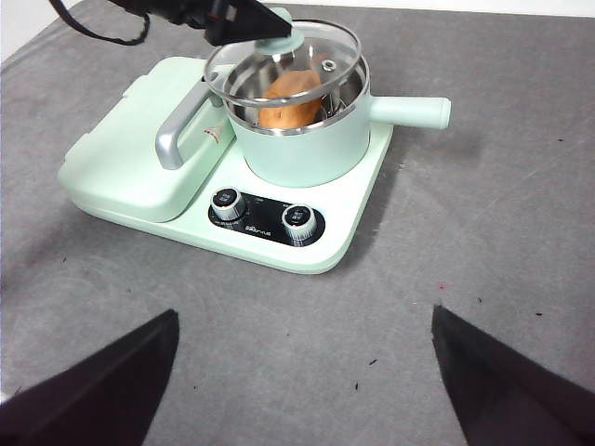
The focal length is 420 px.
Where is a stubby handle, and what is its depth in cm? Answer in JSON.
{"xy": [412, 111], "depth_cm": 42.3}
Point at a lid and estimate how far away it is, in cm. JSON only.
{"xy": [240, 72], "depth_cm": 44.4}
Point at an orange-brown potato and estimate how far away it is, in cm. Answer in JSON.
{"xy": [298, 115], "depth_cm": 42.9}
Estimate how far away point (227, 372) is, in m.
0.410
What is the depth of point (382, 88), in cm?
63.1
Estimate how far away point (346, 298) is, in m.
0.438
